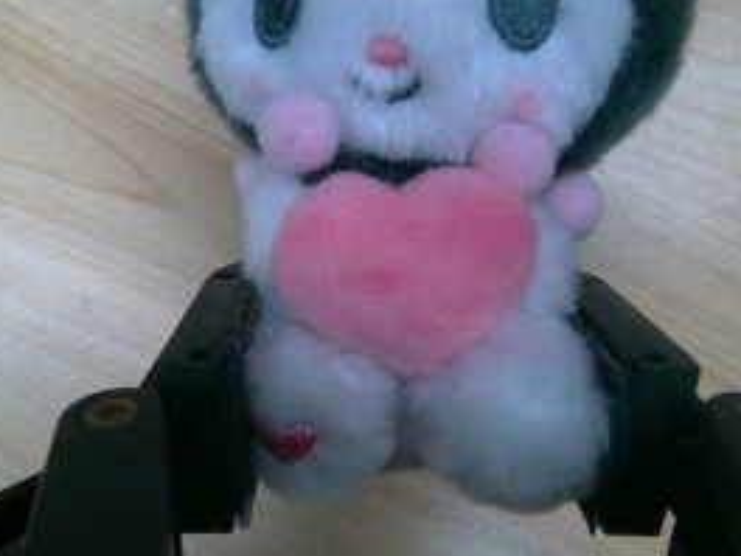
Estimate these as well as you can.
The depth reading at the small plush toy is 6.2 centimetres.
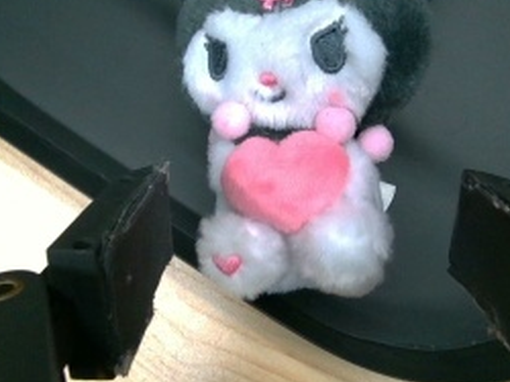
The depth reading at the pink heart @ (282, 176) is 10.6 centimetres.
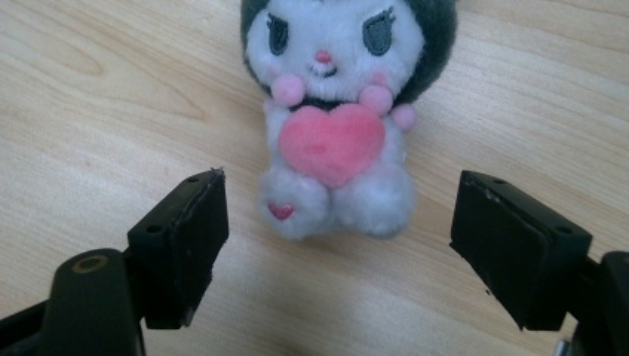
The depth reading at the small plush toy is 9.3 centimetres.
